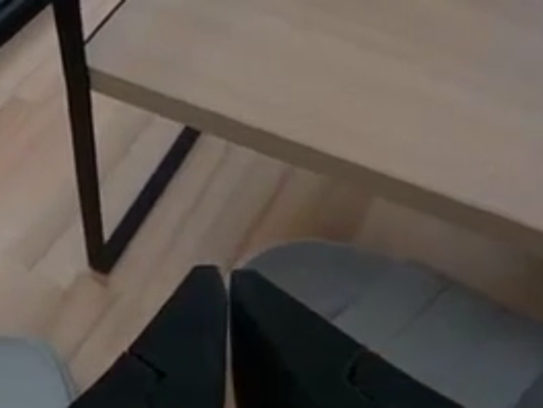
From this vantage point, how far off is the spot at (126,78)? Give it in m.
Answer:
The spot at (126,78) lies at roughly 0.237 m from the camera.
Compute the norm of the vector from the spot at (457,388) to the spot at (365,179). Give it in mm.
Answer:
The actual distance between the spot at (457,388) and the spot at (365,179) is close to 101 mm.
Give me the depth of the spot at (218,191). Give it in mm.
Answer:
The distance from the camera to the spot at (218,191) is 396 mm.
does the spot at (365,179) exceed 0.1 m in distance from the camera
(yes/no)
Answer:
yes
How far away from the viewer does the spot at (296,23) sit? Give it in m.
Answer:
The distance between the lens and the spot at (296,23) is 0.265 m.
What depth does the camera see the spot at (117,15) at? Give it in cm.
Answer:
The camera sees the spot at (117,15) at a depth of 25.6 cm.
